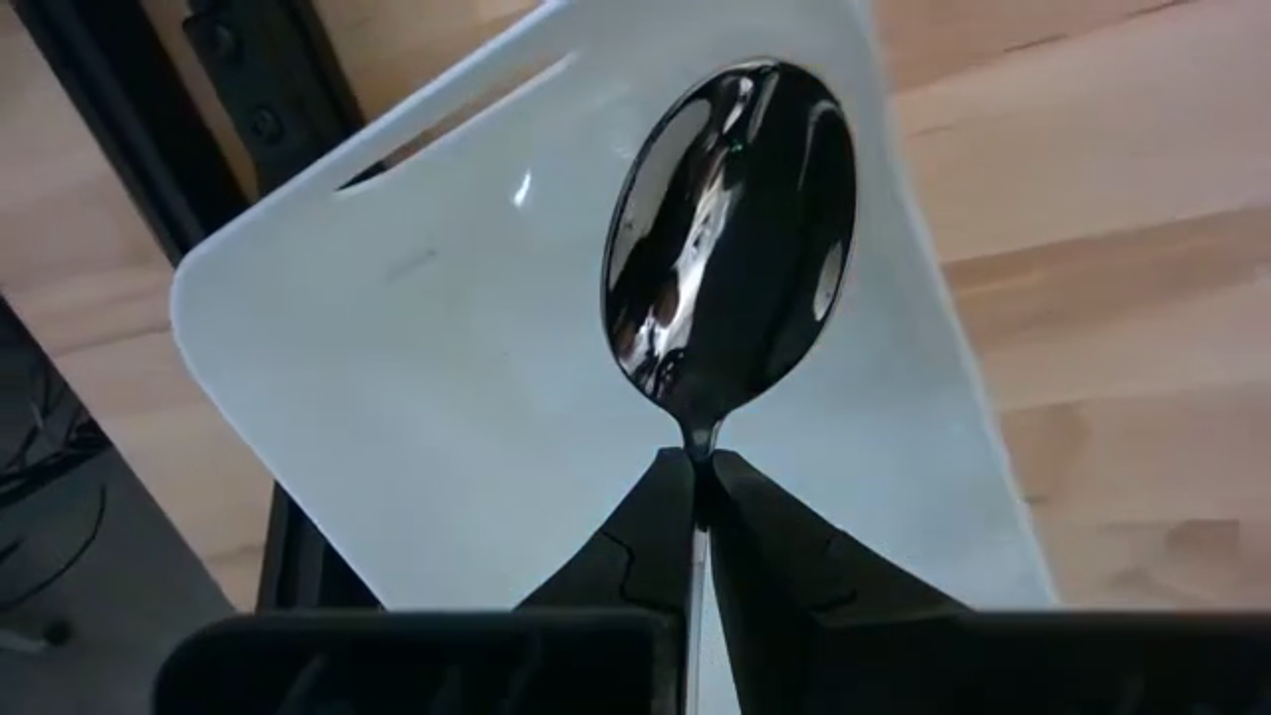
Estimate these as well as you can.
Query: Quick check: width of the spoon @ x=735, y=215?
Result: around 3.6cm
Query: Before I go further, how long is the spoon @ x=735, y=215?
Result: around 5.3cm
